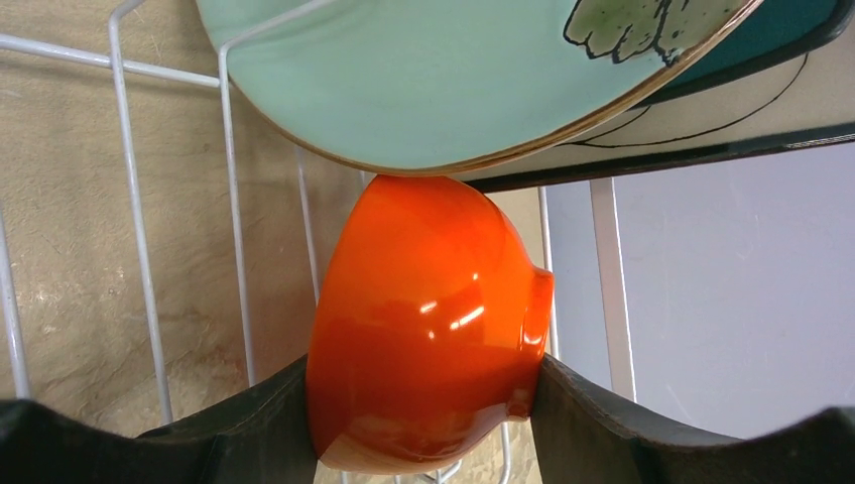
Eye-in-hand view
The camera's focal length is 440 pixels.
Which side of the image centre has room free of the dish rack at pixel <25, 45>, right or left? Right
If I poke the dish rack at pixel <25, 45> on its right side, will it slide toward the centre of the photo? No
